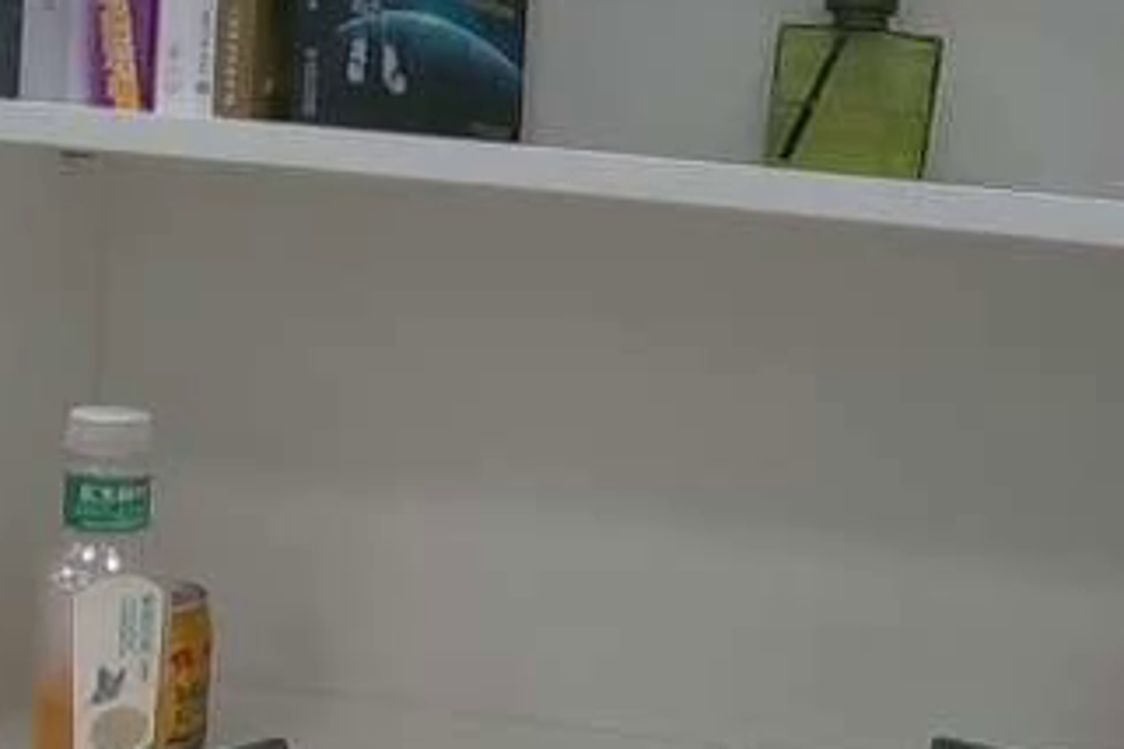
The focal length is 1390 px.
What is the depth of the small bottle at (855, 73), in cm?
72.5
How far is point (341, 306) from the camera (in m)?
0.82
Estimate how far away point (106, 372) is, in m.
0.84
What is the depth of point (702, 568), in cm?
81.9
